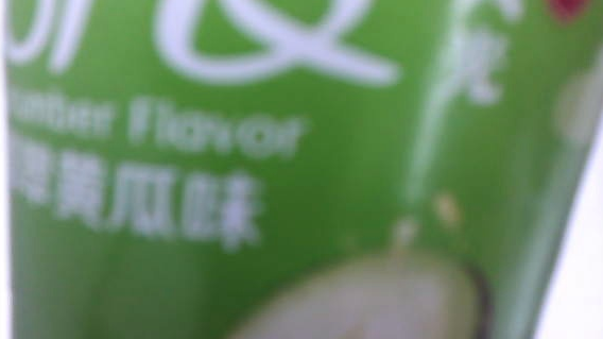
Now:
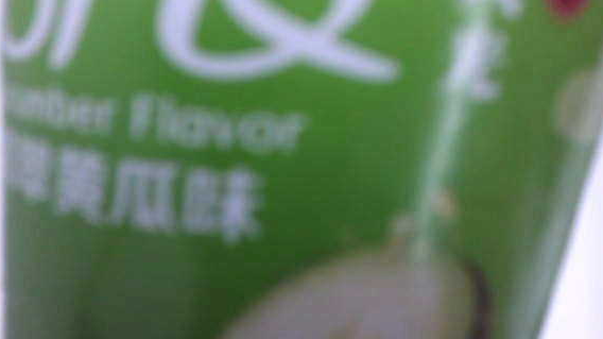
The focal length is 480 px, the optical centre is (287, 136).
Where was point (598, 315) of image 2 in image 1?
out of view
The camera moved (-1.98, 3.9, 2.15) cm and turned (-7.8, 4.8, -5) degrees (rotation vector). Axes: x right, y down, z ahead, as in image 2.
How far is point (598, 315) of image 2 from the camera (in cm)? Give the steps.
Same point in image 1: out of view, so can't triangulate
Depth by eye ≈ 28.4 cm
